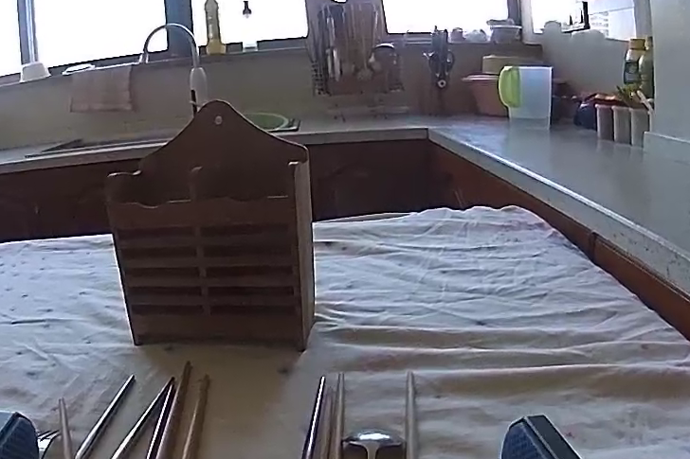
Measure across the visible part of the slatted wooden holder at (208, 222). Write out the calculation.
Real size ~ 19.0 cm
Opposite edges: (205, 105), (212, 341)
Size in pixels = sqrt((212 - 205)**2 + (341 - 105)**2) = 236 px
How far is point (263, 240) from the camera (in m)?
0.417
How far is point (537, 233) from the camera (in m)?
0.656
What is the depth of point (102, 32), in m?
2.177
